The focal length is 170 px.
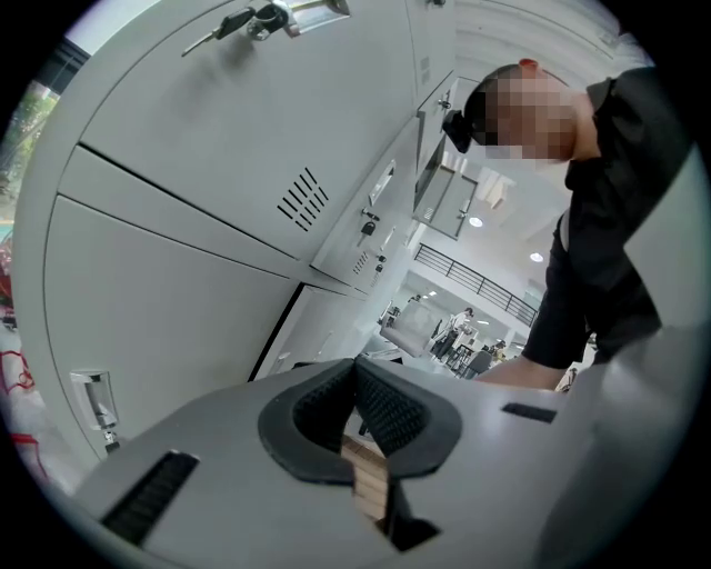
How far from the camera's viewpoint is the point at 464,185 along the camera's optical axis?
766 mm

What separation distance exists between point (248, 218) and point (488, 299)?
7.61 m

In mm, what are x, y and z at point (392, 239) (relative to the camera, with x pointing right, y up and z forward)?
(151, 166, 656)

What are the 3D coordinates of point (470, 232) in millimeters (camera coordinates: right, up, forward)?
(4434, 1843, 5574)

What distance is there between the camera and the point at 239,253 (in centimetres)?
15.3

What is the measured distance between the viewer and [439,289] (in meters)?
6.23

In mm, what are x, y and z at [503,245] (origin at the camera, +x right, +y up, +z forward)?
(5446, 1305, 4880)

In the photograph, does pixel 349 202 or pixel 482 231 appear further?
pixel 482 231

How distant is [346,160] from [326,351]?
0.63 metres

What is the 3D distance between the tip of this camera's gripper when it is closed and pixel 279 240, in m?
0.17

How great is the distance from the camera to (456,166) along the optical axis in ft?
11.67

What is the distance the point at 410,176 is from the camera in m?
0.46

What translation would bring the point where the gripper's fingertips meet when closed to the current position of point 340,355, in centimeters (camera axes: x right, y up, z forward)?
(-8.8, -35.1, 74.8)

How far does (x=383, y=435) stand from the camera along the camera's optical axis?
0.07 meters

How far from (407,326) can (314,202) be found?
1915 mm

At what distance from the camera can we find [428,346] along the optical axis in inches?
65.52

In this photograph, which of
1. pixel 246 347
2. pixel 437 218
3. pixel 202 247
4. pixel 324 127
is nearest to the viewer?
pixel 202 247

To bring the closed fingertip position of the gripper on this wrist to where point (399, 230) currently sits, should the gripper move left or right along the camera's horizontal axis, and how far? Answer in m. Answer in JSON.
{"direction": "right", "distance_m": 0.178}

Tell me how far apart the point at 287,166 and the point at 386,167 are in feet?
0.73

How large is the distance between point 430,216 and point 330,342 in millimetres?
764

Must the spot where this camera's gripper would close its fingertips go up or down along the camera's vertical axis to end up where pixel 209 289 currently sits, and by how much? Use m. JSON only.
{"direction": "up", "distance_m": 0.044}

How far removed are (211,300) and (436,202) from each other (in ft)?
3.16

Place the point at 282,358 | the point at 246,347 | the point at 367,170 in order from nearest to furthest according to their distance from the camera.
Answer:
the point at 246,347, the point at 367,170, the point at 282,358

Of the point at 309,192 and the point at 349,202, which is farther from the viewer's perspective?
the point at 349,202

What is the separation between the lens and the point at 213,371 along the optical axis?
180 mm

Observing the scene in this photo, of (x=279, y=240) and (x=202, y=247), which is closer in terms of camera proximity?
(x=202, y=247)

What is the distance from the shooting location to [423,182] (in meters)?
0.82
